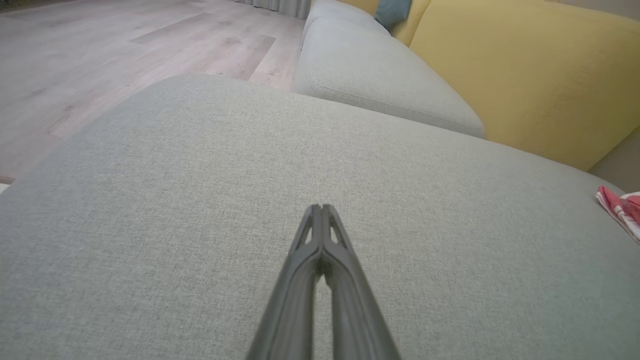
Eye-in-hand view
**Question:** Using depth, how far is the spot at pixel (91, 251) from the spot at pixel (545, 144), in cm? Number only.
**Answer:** 91.1

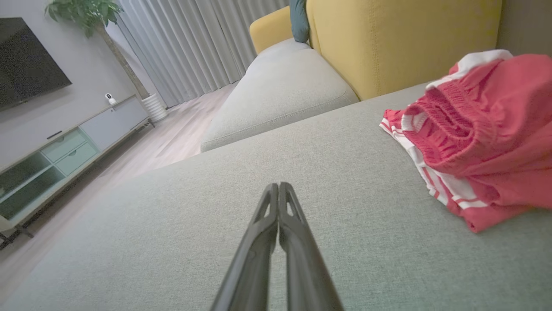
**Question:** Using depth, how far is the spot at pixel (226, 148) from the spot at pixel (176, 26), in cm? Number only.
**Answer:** 381.1

